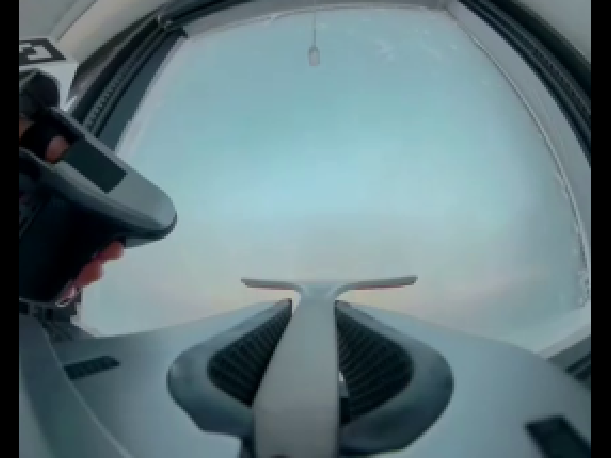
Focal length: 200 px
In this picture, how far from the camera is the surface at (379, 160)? Looks like 210 millimeters.
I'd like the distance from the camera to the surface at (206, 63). About 340 millimeters from the camera.
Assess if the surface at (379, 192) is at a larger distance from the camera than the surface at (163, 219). Yes
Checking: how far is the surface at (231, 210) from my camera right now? Close to 224 millimeters.
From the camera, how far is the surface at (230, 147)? Maybe 251 millimeters.
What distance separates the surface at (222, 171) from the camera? Somewhere near 242 millimeters.
